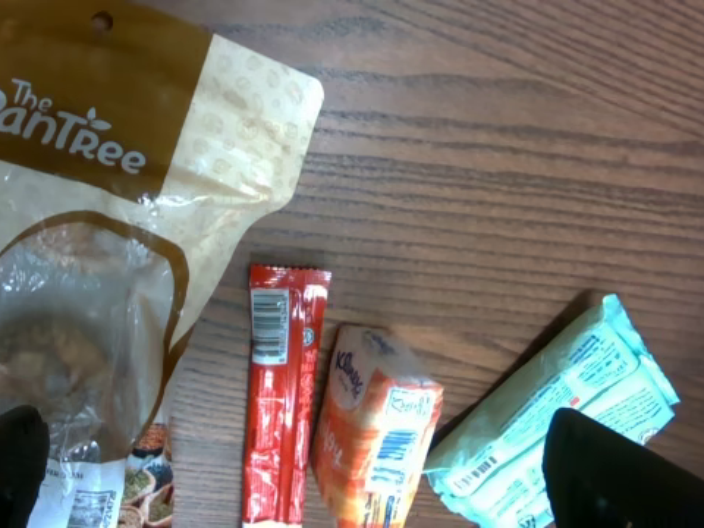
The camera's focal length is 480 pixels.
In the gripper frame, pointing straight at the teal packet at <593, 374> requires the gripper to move down.
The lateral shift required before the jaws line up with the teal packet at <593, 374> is 0.145m right.
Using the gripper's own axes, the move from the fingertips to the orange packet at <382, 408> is 0.034m right, 0.049m down and 0.060m forward.
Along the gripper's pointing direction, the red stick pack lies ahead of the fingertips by 0.101m.
